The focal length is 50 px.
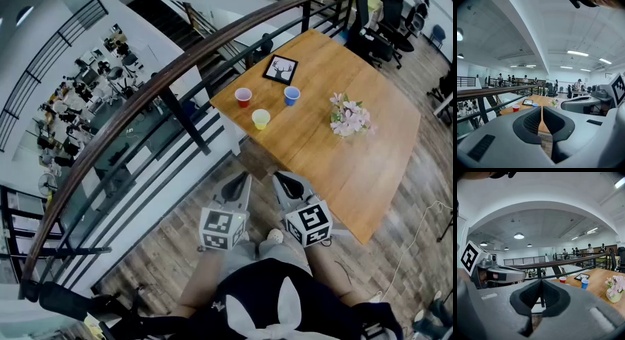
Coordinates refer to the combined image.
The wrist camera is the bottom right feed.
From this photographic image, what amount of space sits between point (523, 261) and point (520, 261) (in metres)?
0.400

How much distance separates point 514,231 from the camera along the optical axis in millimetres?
3741

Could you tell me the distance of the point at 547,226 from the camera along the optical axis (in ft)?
12.197

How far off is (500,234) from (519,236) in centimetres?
307.5

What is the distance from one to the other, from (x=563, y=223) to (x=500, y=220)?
4.558 metres

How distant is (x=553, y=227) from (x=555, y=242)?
2.360 metres

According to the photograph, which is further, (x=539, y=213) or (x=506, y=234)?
(x=506, y=234)

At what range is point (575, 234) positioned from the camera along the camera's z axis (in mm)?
5154

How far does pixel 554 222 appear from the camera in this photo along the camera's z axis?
331.6 cm

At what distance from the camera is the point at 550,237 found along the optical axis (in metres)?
5.933

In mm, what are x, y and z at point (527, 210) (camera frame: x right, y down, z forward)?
(-722, -2451, 2079)

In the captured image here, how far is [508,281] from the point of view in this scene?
105 mm

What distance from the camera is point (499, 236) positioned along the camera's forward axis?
388.2cm

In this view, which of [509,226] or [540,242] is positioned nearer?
[509,226]

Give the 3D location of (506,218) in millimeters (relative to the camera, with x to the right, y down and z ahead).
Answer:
(-2099, -2289, 2218)

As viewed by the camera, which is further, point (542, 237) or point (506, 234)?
point (542, 237)

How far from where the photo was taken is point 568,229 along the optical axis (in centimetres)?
419.7
